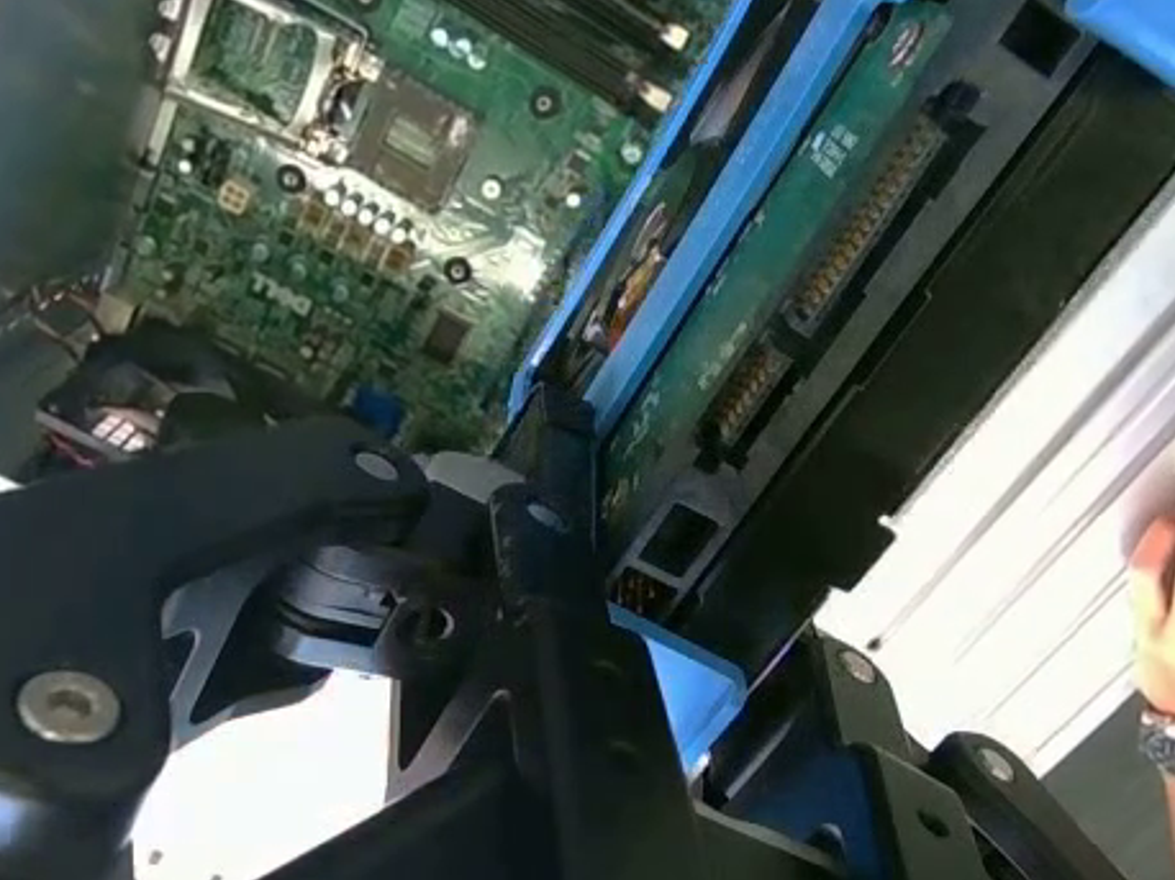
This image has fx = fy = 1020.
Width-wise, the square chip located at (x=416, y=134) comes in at 1.6 inches.
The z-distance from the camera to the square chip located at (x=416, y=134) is 15.5 inches.
